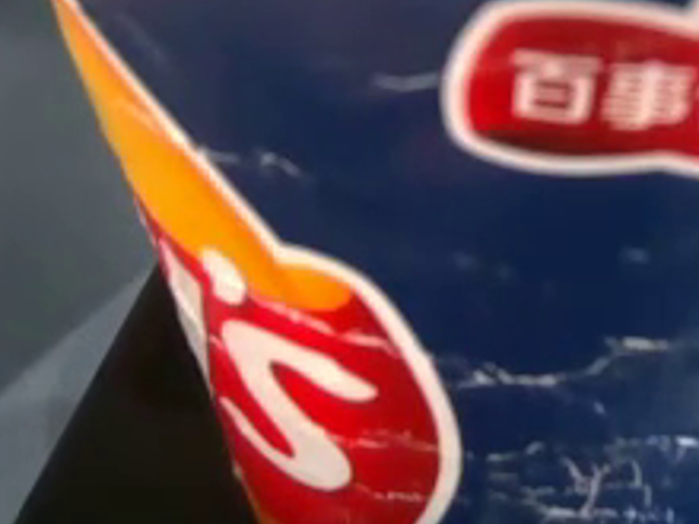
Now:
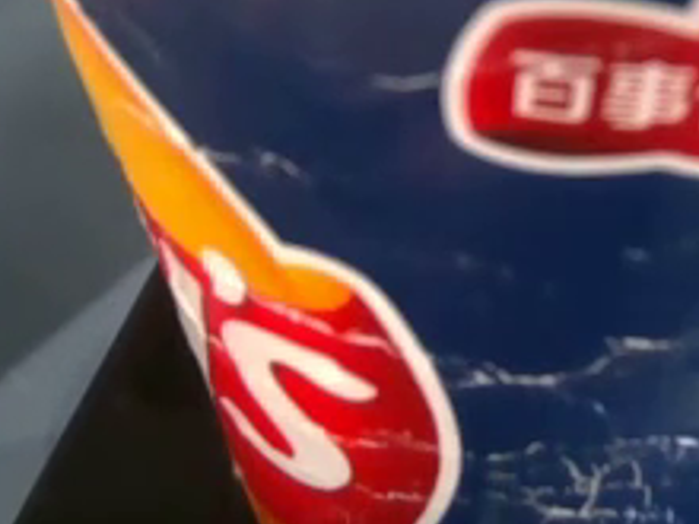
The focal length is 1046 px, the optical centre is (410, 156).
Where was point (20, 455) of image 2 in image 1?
[32, 458]
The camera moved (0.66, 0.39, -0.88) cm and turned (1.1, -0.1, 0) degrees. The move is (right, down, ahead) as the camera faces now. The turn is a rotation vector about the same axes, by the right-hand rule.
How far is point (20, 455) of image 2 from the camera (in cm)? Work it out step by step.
Same point in image 1: (32, 458)
Lens distortion: small
Corrected for the turn = (32, 458) rotated by (-1.1, 0.1, 0) degrees = (32, 480)
Shift in y = 480 − 455 = 25 px
Pixels from centre = 480 − 156 = 324 px
Depth = (focal length × move down − pixels from centre × move ahead) ÷ shift = (1046 × 0.39 − 324 × (-0.88)) ÷ 25 = (407.94 − (-285.12)) ÷ 25 = 693.06 ÷ 25 = 27.7 cm
